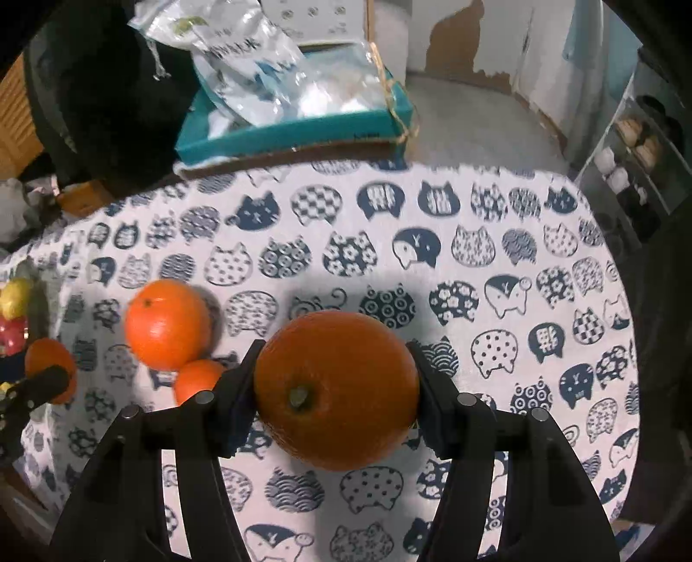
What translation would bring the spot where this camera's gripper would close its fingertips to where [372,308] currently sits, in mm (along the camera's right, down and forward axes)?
(26, -16, 61)

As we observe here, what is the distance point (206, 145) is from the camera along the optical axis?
0.31 m

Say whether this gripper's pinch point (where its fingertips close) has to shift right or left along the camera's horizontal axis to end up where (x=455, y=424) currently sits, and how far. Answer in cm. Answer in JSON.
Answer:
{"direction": "right", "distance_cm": 3.5}

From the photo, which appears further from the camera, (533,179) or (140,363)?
(533,179)

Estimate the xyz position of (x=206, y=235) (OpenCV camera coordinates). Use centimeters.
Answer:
(-11.1, -3.9, 21.1)

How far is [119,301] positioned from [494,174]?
1.230 feet

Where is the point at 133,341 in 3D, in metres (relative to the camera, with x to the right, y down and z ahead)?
(-0.133, 0.041, 0.137)

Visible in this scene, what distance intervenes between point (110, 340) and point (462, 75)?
1733 millimetres

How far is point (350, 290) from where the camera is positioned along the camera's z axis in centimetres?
19.5

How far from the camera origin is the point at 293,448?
0.252ft

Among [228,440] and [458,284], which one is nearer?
[228,440]

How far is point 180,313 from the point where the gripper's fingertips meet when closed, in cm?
9.7

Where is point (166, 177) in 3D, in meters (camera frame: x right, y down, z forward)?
(-0.493, -0.300, 0.632)

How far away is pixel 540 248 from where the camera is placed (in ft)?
0.63

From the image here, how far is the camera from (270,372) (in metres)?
0.08

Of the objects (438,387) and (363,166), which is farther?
(363,166)

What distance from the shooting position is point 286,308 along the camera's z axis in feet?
0.63

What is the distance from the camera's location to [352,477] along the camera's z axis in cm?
14.0

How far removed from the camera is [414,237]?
20.3cm

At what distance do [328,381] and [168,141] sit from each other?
70.2cm

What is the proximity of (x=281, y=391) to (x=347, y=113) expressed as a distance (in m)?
0.34

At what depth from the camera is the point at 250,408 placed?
8.5 centimetres

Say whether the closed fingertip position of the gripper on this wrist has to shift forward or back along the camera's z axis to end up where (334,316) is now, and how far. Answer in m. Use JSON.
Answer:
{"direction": "back", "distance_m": 0.037}

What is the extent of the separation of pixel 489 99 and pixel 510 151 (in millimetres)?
510

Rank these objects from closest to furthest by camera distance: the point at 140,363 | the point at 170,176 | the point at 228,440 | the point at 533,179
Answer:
1. the point at 228,440
2. the point at 140,363
3. the point at 533,179
4. the point at 170,176

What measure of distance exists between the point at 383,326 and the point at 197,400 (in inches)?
2.71

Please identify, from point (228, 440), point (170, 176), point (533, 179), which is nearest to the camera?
point (228, 440)
